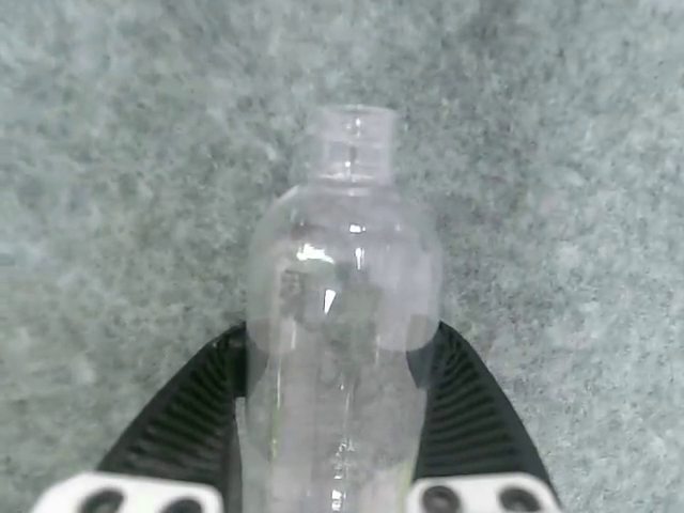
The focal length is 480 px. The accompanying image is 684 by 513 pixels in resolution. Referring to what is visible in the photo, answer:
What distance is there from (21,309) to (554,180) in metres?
0.158

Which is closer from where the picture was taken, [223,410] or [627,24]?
[223,410]

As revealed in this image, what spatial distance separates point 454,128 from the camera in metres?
0.143

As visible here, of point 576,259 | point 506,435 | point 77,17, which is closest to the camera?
point 506,435

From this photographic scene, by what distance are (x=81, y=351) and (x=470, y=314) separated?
11.6 cm

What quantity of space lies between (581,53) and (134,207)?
137 millimetres

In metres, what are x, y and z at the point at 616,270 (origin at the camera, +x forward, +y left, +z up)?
(0.162, -0.089, -0.005)

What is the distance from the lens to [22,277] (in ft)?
0.418

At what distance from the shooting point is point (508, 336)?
0.160 metres

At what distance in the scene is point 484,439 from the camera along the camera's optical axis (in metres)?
0.090

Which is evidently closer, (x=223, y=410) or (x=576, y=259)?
(x=223, y=410)

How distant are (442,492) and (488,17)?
12.5 cm

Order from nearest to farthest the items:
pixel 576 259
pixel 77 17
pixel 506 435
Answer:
pixel 506 435, pixel 77 17, pixel 576 259

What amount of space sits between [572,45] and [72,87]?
14.0 centimetres

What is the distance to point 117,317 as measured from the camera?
0.135 m

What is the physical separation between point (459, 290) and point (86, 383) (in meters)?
0.113

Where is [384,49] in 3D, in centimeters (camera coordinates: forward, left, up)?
(13.5, -0.9, 5.8)

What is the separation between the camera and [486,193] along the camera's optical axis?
0.488 ft

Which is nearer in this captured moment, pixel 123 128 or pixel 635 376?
pixel 123 128

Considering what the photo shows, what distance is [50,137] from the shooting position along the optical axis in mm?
123

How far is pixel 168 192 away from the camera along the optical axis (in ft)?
0.432

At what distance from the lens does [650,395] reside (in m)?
0.175

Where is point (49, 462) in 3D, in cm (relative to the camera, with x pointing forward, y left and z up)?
(13.8, 8.6, -5.9)
